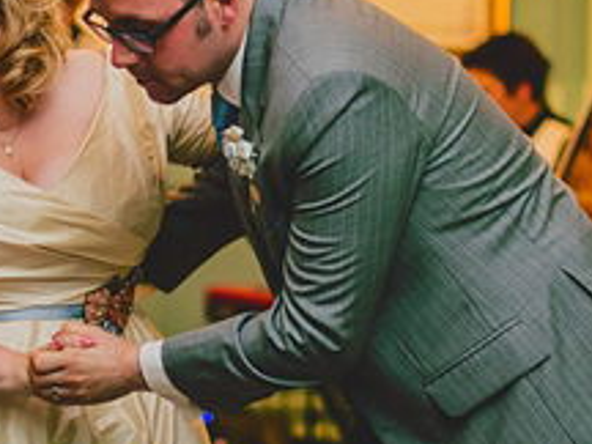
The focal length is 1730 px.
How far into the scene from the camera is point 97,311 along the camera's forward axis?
2.41 m

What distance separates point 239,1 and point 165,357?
1.50 feet

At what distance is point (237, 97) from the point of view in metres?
2.20

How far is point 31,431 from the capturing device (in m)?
2.34

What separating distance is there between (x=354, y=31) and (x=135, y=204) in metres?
0.47

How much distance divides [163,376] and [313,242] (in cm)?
28

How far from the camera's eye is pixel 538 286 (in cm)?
218

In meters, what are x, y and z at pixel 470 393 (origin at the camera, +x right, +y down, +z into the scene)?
(0.21, 0.21, 2.19)

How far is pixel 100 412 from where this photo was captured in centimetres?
241

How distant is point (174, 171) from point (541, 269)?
3.72m

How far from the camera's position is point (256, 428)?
536 centimetres

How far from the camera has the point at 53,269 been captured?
2371 mm

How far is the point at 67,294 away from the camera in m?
2.40

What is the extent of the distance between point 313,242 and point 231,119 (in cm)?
25

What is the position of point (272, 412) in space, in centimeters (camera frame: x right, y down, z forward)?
(-8, 60, 551)

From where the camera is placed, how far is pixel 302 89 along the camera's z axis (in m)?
2.04

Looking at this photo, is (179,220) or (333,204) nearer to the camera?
(333,204)

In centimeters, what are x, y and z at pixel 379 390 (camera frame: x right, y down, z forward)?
(11, 22, 227)

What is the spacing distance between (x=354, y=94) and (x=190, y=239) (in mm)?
550

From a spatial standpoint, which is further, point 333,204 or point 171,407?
point 171,407
